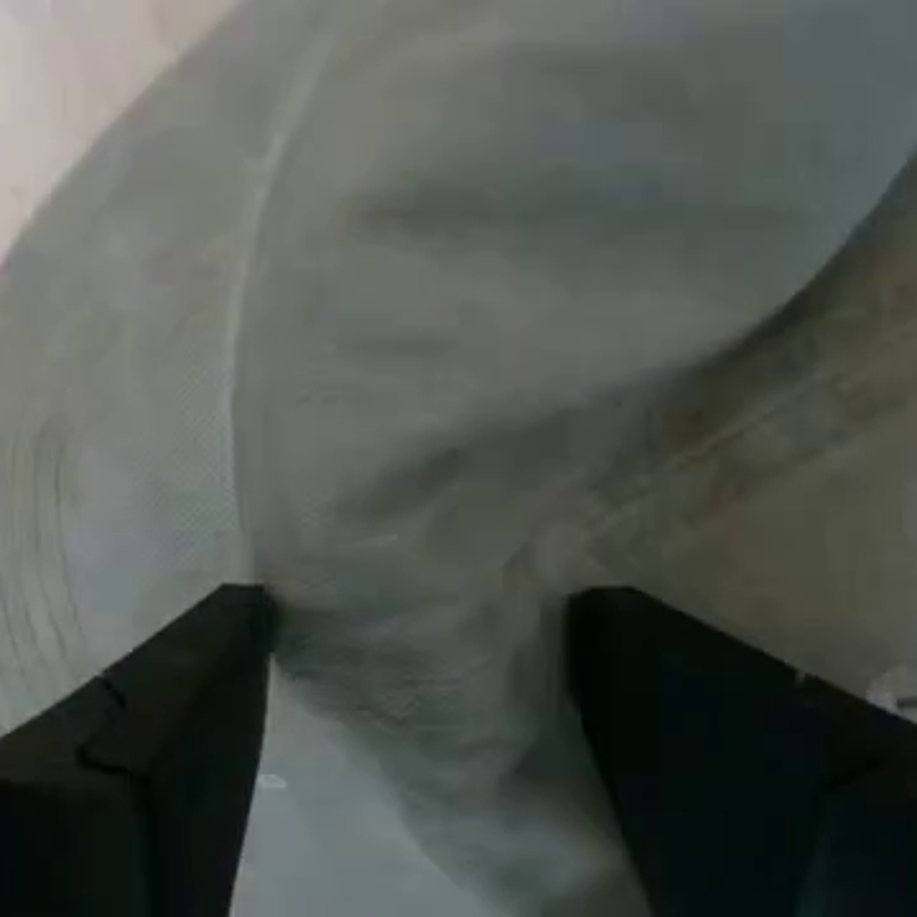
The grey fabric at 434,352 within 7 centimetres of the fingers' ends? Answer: Yep.
